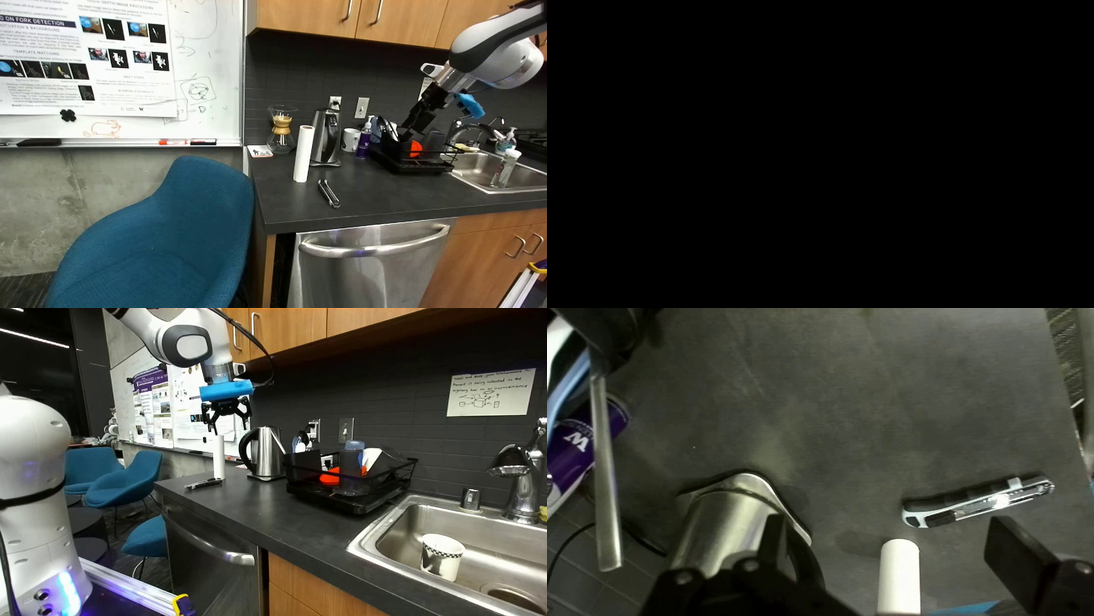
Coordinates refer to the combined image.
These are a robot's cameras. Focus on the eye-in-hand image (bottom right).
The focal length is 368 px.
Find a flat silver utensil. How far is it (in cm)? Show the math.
Pixel: (605, 478)
Endpoints: (598, 366), (610, 570)
Apparent size = sqrt((610 - 598)^2 + (570 - 366)^2) = 204 px
Physical size ≈ 12.1 cm
Distance = focal length * physical size / apparent size = 368 * 12.1 / 204 = 21.8 cm
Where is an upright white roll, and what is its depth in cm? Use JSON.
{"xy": [900, 579], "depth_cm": 47.6}
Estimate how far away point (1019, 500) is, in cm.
41.6
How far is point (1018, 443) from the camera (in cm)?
38.1
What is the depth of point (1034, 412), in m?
0.355
